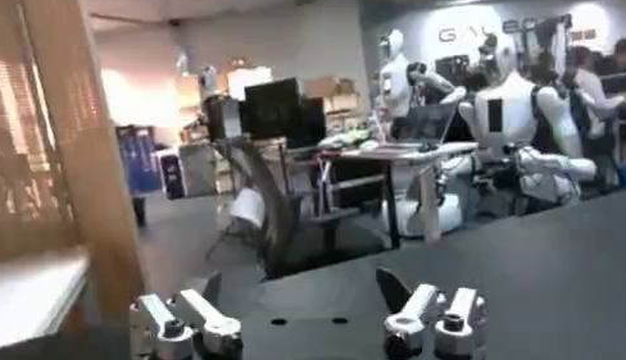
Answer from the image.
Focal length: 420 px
What depth does the camera see point (146, 160) at?
A. 12.73 m
B. 4.22 m
C. 8.81 m
D. 6.10 m
D
point (343, 150) vs point (23, 297), which is further away
A. point (343, 150)
B. point (23, 297)
A
Is point (331, 149) nearer the camera than point (570, 326), or is it the reverse?
A. point (331, 149)
B. point (570, 326)
B
Give me the depth of point (86, 177).
A. 0.77 m
B. 1.12 m
B
